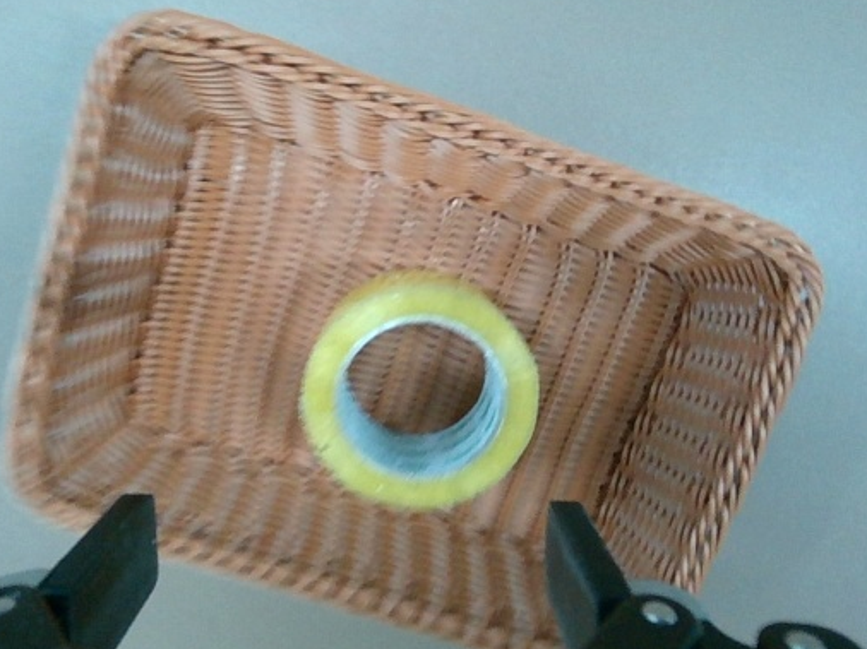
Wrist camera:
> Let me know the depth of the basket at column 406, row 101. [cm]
~28.8cm
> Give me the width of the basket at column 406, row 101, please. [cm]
~24.4cm
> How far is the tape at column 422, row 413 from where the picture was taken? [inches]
~14.7in
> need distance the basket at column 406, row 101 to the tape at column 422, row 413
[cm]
~17.4cm
